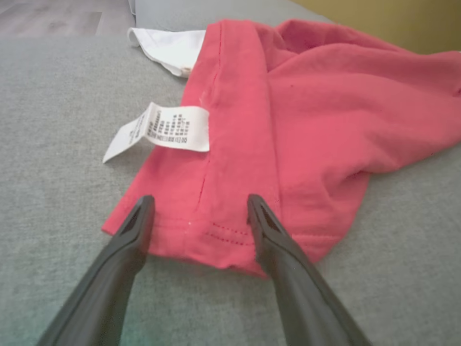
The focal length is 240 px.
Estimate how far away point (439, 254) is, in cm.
11.5
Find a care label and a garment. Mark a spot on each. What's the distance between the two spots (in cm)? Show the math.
Care label: at (173, 126), depth ≈ 12.3 cm
Garment: at (335, 107), depth ≈ 16.0 cm
Gap across the image ≈ 11.0 cm
Depth gap = 16.0 - 12.3 = 3.7 cm
Total distance = √(gap across the image² + depth gap²) = √(11.0² + 3.7²) = 11.6 cm
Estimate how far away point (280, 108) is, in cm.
15.7
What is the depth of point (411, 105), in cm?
17.3
